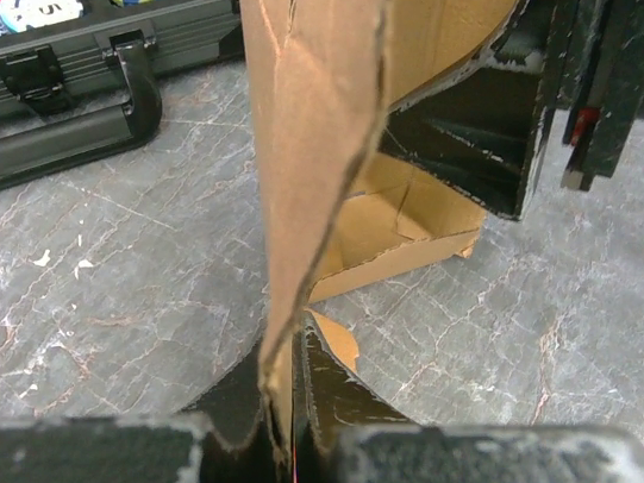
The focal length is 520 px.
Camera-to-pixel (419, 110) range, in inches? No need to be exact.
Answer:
approx. 8 in
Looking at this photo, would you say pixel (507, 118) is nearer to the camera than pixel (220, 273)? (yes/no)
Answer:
yes
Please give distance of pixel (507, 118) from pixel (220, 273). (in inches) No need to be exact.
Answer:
approx. 7 in
